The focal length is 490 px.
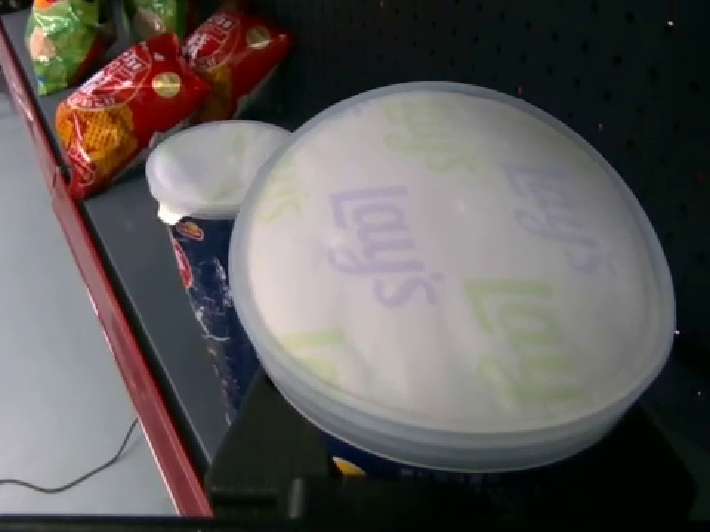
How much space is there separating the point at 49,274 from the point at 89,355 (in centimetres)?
45.1

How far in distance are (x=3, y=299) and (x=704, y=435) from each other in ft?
6.698

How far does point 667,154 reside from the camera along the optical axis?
297mm

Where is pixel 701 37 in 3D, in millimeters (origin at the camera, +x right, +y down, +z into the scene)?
(195, -129, 260)

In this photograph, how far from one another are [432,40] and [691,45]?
216 mm

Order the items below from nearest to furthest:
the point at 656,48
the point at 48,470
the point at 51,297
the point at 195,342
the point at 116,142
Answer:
the point at 656,48, the point at 195,342, the point at 116,142, the point at 48,470, the point at 51,297

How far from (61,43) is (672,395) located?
887 mm

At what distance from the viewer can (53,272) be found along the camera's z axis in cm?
181.3

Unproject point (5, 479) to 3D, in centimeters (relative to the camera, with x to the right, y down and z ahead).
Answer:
(-92.8, 56.9, 132.5)

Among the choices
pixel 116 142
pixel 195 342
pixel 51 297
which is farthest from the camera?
pixel 51 297

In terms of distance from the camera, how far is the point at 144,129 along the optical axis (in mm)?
566

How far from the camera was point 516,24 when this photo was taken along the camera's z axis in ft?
1.154

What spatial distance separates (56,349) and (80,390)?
199mm

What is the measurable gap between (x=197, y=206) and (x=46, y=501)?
1450mm

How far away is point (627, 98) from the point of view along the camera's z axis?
30.5 centimetres

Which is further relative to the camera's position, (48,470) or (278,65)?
(48,470)

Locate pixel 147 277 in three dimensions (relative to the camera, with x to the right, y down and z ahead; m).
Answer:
(-0.196, 0.011, 0.466)

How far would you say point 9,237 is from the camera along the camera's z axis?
6.443ft

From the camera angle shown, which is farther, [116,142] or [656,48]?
[116,142]

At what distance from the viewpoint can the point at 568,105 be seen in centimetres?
34.2

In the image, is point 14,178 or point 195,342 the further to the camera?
point 14,178

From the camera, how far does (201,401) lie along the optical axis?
0.370 meters

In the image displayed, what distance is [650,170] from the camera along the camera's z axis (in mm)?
310
